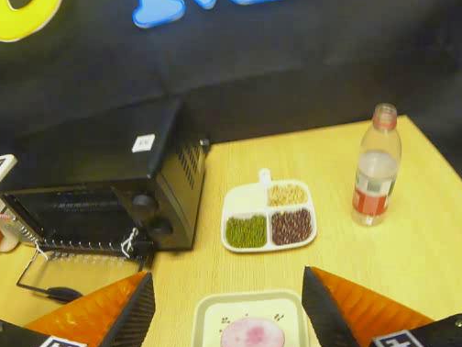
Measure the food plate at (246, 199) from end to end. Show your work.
Actual size ~ 15.7 cm
Edges: (222, 215), (313, 204)
Size in the image = sqrt((313 - 222)**2 + (215 - 204)**2) = 92 px
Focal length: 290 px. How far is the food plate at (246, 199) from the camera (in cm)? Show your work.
Distance = focal length * actual size / size in the image = 290 * 15.7 / 92 = 49.5 cm
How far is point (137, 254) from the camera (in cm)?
43.4
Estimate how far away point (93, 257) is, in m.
0.469
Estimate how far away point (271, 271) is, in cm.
39.1
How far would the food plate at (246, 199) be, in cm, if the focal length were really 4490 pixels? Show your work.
Distance = focal length * actual size / size in the image = 4490 * 15.7 / 92 = 766.2 cm
